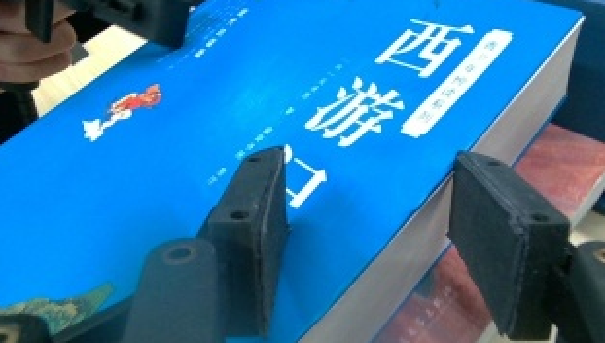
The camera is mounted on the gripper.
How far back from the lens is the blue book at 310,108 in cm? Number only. 12.7
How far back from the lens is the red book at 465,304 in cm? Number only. 11.4
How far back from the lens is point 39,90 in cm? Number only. 44.4
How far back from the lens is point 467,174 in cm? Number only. 8.3
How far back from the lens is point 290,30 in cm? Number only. 17.0
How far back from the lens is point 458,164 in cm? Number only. 8.8
